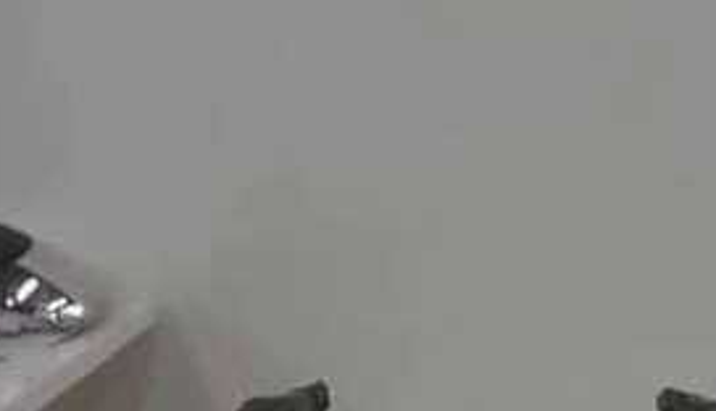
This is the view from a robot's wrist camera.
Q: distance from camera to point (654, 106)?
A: Close to 65.2cm.
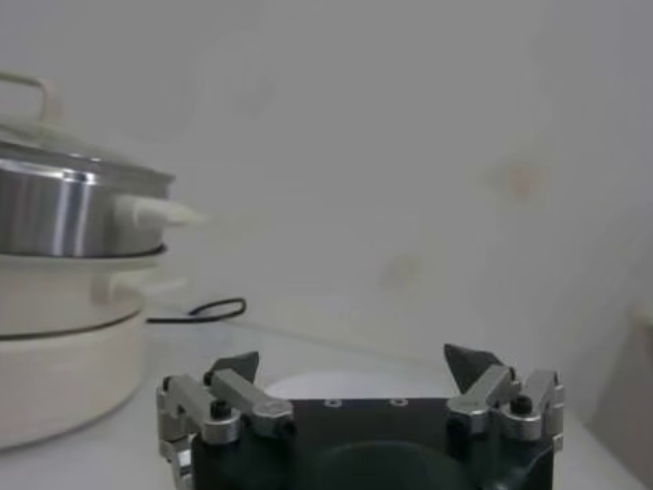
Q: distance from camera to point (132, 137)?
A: Close to 76.6cm.
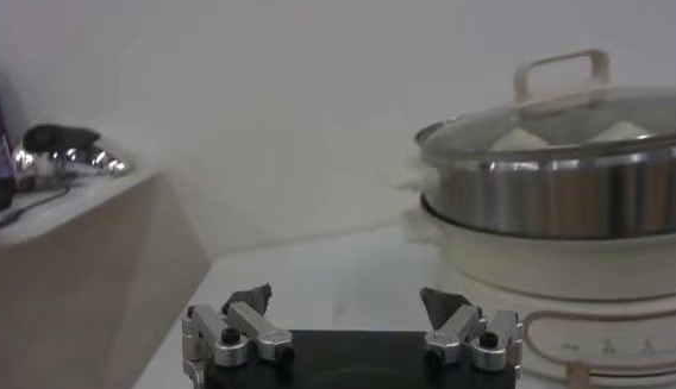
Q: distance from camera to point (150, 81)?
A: Close to 71.7cm.
